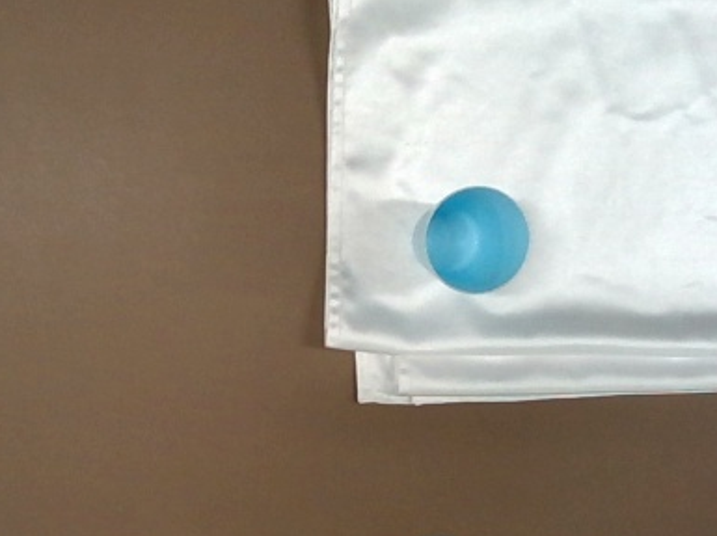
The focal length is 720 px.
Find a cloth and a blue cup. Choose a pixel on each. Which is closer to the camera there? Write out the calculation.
Cloth: pixel (645, 93), depth ≈ 57.6 cm
Blue cup: pixel (479, 239), depth ≈ 51.4 cm
Depths: 51.4 < 57.6
Answer: blue cup
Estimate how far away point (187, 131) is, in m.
0.592
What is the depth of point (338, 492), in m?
0.612
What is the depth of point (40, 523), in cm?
62.0
